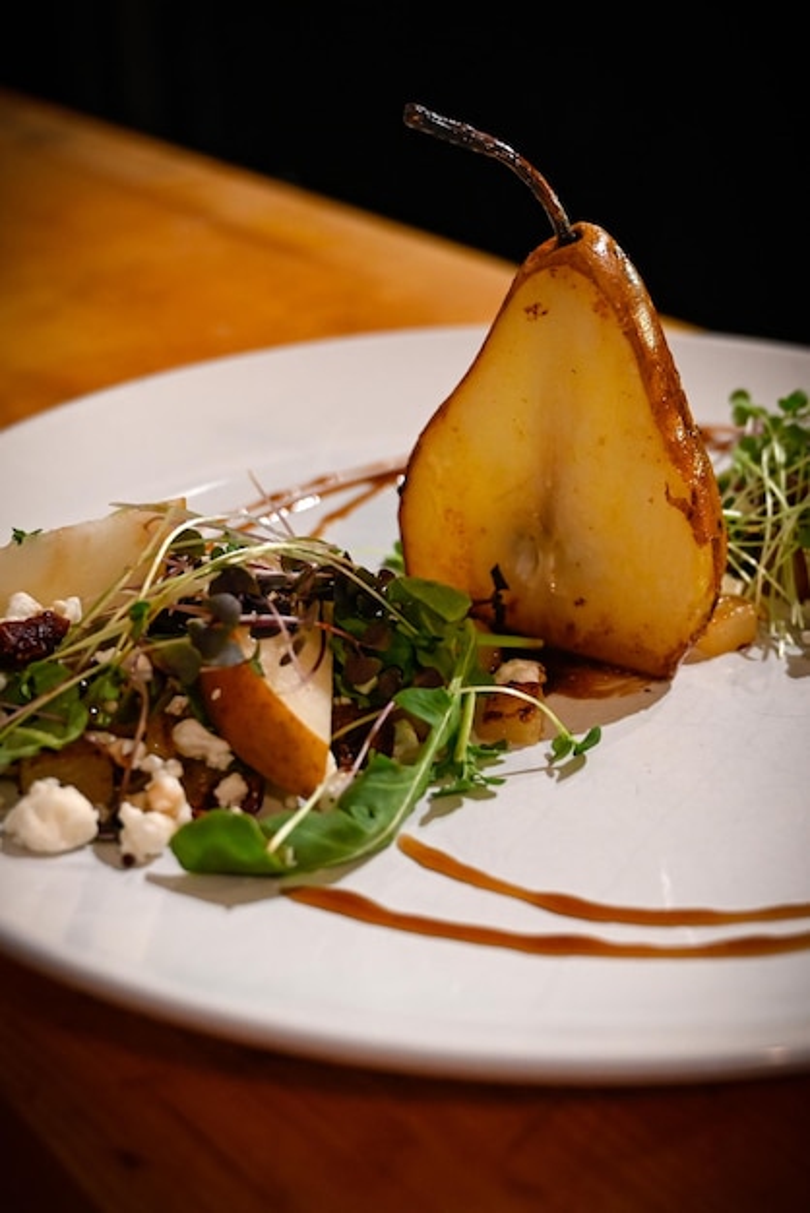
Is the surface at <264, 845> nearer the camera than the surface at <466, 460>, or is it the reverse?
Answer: the surface at <264, 845>
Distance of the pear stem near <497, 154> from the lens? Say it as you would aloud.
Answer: forty-one centimetres
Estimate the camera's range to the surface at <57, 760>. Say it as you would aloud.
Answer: thirty-seven centimetres
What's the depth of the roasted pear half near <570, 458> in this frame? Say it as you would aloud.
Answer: forty-two centimetres
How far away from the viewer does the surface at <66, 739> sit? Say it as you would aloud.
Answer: thirty-seven centimetres
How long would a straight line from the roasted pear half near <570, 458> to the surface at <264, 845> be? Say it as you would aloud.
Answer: eleven centimetres
